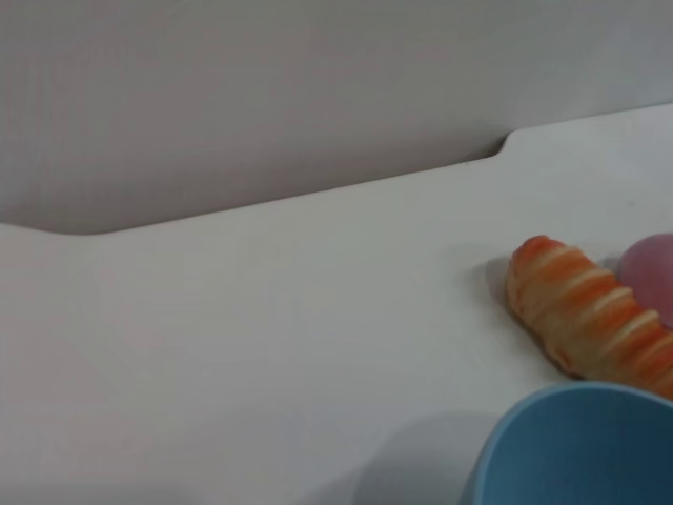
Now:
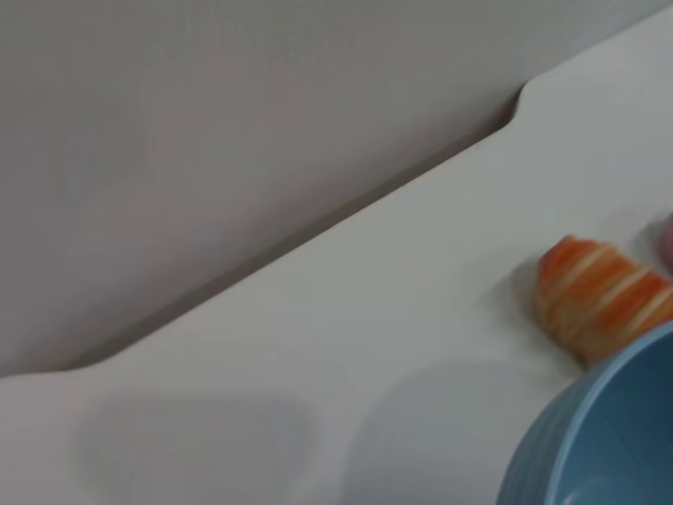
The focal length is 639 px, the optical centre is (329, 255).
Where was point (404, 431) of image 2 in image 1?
[374, 359]
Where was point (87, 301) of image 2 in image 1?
[98, 178]
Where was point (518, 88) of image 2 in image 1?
[505, 134]
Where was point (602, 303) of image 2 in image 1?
[567, 286]
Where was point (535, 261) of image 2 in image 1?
[508, 256]
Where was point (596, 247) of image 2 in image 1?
[565, 246]
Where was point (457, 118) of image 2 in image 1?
[451, 140]
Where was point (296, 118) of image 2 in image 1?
[328, 70]
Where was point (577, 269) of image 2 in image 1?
[548, 257]
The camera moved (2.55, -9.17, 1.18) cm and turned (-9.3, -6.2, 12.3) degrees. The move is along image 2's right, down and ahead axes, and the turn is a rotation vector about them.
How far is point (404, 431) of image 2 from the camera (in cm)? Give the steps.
In image 1: (374, 359)
Lens distortion: small
Without the rotation = (374, 359) rotated by (9.3, 6.2, -12.3) degrees = (453, 236)
Disparity in y = 236 − 431 = -195 px
Pixels from centre = 236 − 255 = -19 px
Depth = (focal length × move down − pixels from centre × move ahead) / disparity = (639 × (-9.17) − (-19) × 1.18) / (-195) = (-5859.63 − (-22.42)) / (-195) = -5837.21 / (-195) = 29.9 cm
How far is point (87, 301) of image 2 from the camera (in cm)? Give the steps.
In image 1: (98, 178)
Lens distortion: small
Without the rotation = (98, 178) rotated by (9.3, 6.2, -12.3) degrees = (146, 119)
Disparity in y = 119 − 301 = -182 px
Pixels from centre = 119 − 255 = -136 px
Depth = (focal length × move down − pixels from centre × move ahead) / disparity = (639 × (-9.17) − (-136) × 1.18) / (-182) = (-5859.63 − (-160.48)) / (-182) = -5699.15 / (-182) = 31.3 cm
